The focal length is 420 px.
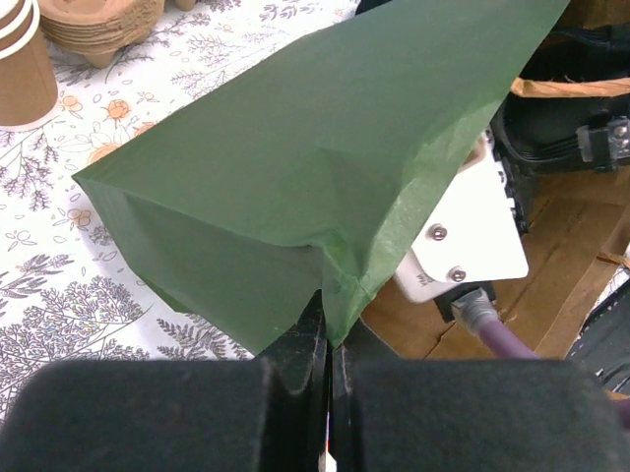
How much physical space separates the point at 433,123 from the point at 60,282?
1.015 feet

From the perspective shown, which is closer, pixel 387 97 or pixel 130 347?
pixel 387 97

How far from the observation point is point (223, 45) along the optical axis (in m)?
0.434

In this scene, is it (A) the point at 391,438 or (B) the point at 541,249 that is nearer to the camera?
(A) the point at 391,438

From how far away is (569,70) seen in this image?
0.161 meters

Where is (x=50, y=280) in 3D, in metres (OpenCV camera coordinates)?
(-0.195, 0.033, 0.322)

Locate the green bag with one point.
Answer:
(314,147)

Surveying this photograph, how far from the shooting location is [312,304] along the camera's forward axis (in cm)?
12.3

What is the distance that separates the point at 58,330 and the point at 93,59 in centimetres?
23.1

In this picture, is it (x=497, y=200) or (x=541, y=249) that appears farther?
(x=541, y=249)

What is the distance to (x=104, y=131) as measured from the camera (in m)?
0.374

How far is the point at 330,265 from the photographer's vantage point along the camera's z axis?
0.354 feet

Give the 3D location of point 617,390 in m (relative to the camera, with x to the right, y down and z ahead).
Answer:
(0.291, 0.149, 0.384)

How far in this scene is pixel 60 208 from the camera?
34.2cm

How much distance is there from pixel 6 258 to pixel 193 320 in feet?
0.464

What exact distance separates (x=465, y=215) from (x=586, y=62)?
85mm

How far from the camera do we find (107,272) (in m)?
0.332

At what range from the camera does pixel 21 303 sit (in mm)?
312
